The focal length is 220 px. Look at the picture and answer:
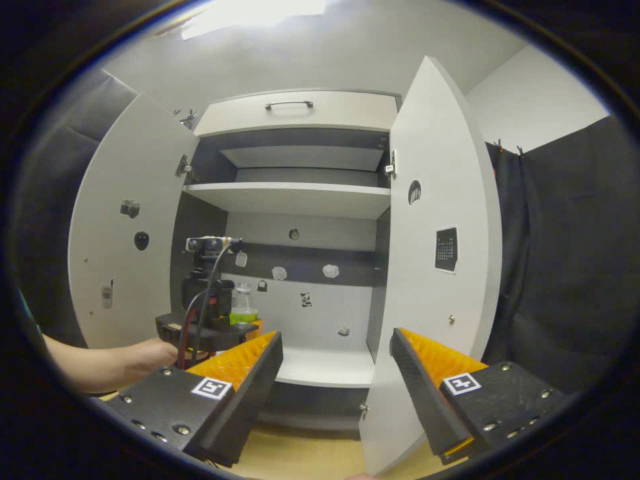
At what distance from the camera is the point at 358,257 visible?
0.61 metres

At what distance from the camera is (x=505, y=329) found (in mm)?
619

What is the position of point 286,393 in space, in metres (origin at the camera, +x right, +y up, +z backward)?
(-0.121, -0.562, -0.523)

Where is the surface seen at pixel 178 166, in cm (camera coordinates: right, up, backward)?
(-31.6, 18.5, -37.2)

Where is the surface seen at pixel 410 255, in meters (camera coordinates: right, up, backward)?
(0.117, -0.022, -0.260)

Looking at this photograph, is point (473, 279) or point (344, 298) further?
point (344, 298)

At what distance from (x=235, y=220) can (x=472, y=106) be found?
81.88 inches

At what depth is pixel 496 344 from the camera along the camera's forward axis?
2.034 feet

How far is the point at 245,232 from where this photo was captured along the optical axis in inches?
25.60

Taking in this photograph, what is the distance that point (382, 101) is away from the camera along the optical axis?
406 mm

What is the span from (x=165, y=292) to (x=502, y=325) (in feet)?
4.01

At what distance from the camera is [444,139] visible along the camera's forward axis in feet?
0.54

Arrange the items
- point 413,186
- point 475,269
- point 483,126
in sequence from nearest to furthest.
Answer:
1. point 475,269
2. point 413,186
3. point 483,126

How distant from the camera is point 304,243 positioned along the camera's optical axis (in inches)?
24.87

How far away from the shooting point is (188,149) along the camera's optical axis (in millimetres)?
390

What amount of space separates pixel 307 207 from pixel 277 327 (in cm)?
43.1

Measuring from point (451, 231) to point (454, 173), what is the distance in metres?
0.06

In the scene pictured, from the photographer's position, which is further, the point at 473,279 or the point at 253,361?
the point at 473,279

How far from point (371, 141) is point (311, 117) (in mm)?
153

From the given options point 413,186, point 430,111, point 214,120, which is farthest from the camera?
point 214,120

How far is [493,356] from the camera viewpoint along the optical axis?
615mm

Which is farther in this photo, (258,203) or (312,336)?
(312,336)

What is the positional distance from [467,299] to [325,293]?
518 millimetres
